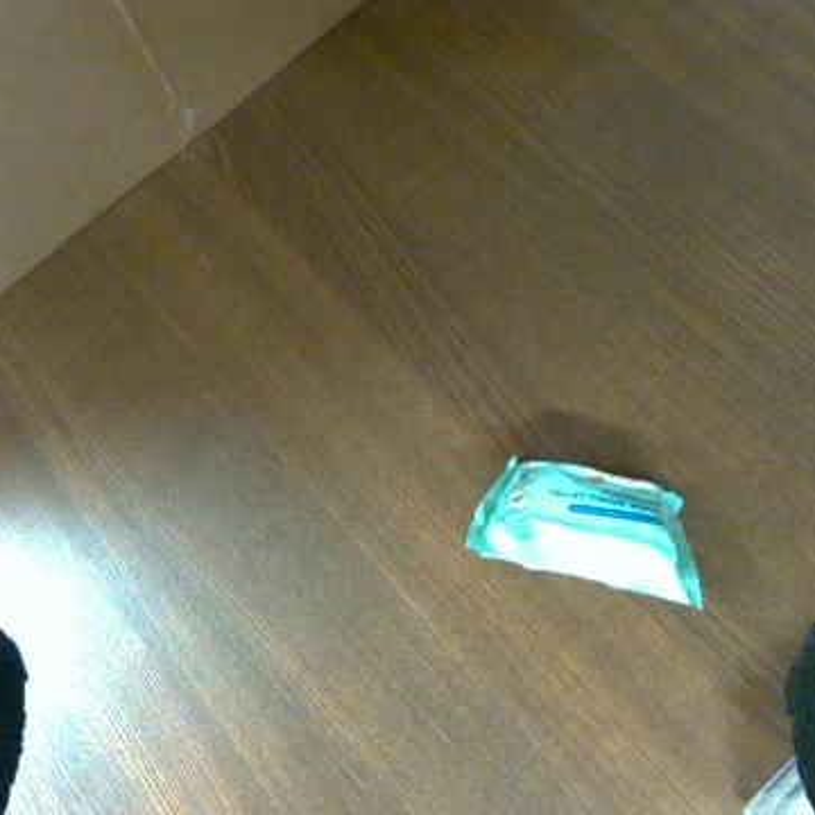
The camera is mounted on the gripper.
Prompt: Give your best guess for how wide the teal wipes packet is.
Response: 59 mm

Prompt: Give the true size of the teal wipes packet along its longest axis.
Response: 112 mm

